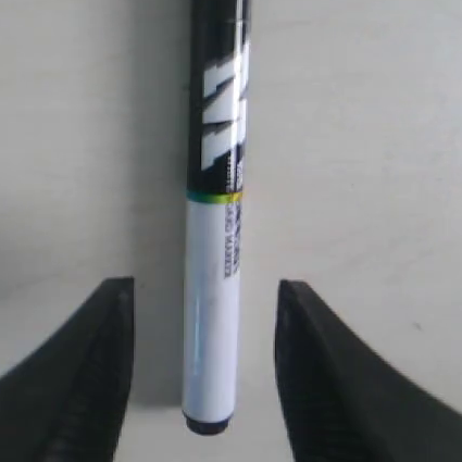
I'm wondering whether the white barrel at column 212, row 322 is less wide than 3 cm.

yes

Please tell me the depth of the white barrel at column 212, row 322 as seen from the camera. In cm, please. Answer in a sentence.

The camera is separated from the white barrel at column 212, row 322 by 14.0 cm.

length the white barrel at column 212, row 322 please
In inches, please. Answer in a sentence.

At its longest, the white barrel at column 212, row 322 measures roughly 2.4 in.

